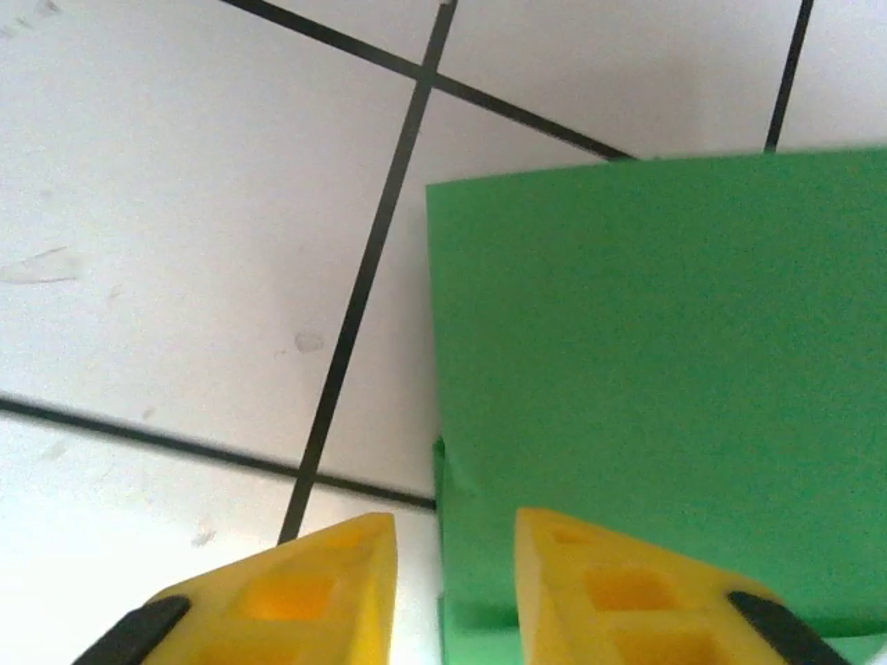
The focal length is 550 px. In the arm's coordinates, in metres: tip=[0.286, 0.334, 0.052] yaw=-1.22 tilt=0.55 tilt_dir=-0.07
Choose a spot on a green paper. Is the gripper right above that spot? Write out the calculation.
Green paper: pixel (665, 360)
Where the gripper would land: (412, 486)
Gap right in the image ≈ 0.061 m
Gap up in the image ≈ 0.029 m
Image right, in the arm's axes = (cos(yaw), sin(yaw)) = (cos(-1.22), sin(-1.22)) = (0.344, -0.939)
Image up, in the arm's axes = (-sin(yaw), cos(yaw)) = (0.939, 0.344)
Move = gap right * image right + gap up * image up = 0.061 * (0.344, -0.939) + 0.029 * (0.939, 0.344) = (0.048, -0.047) m
Target = tip + move = (0.286, 0.334) + (0.048, -0.047) = (0.334, 0.287) m
Length of the move = sqrt(0.048^2 + (-0.047)^2) = 0.067 m
Lined up (within 0.02 m)? 0.067 >= 0.02, so no
